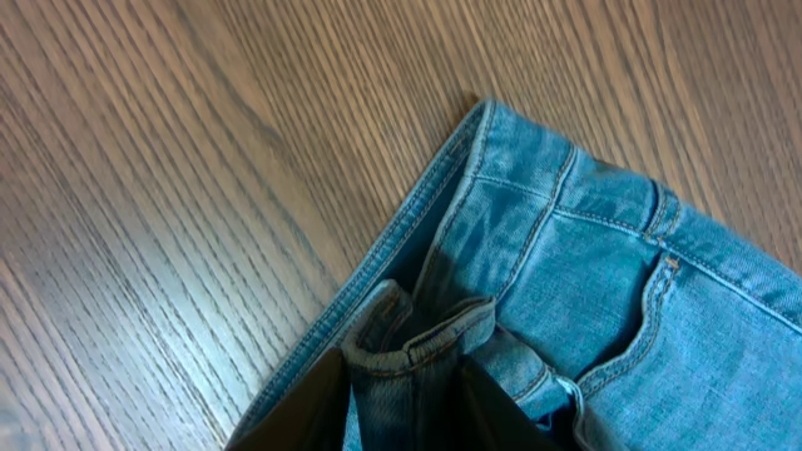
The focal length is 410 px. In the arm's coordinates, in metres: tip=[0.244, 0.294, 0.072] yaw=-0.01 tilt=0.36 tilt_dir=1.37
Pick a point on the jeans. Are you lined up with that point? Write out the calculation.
Jeans: pixel (544, 268)
Spot straight below the gripper: (388, 293)
Error right in the picture ≈ 0.066 m
Error up in the picture ≈ 0.009 m
Picture right, in the arm's axes = (cos(yaw), sin(yaw)) = (cos(-0.01), sin(-0.01)) = (1.000, -0.010)
Picture up, in the arm's axes = (-sin(yaw), cos(yaw)) = (0.010, 1.000)
Move = error right · picture right + error up · picture up = 0.066 · (1.000, -0.010) + 0.009 · (0.010, 1.000) = (0.066, 0.008) m
New position = tip + move = (0.244, 0.294) + (0.066, 0.008) = (0.310, 0.302) m
Distance to move = √(0.066² + 0.008²) = 0.066 m
Lined up (within 0.02 m)? 0.066 ≥ 0.02, so no
